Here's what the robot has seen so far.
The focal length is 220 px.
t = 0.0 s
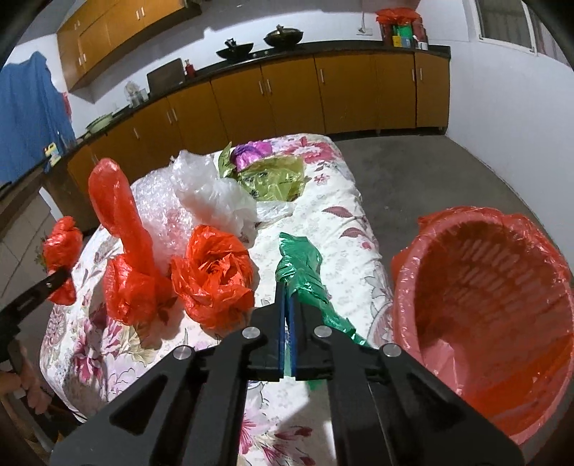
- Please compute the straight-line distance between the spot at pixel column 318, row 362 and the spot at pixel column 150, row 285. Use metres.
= 0.166
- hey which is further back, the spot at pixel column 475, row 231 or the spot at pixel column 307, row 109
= spot at pixel column 307, row 109
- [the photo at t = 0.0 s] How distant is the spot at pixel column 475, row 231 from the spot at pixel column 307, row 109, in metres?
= 1.524
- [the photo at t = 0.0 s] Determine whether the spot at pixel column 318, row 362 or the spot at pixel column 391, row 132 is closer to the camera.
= spot at pixel column 318, row 362
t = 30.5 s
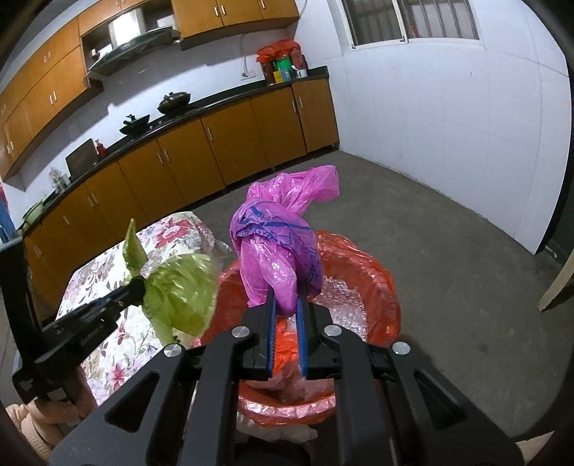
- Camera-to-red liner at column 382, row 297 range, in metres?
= 0.260
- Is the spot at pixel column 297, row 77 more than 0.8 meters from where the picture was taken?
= yes
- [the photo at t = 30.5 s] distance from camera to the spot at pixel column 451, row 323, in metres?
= 0.580
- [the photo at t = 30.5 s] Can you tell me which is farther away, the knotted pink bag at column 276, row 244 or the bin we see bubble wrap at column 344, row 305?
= bin we see bubble wrap
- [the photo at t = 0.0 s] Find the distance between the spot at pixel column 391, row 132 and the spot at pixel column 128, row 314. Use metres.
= 1.969
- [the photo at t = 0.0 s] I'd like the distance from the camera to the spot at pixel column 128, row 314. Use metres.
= 0.150
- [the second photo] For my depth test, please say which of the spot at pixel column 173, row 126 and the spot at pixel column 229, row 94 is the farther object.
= spot at pixel column 229, row 94
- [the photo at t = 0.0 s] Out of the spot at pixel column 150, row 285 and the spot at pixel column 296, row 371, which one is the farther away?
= spot at pixel column 150, row 285
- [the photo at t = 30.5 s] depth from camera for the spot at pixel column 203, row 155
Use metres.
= 1.594
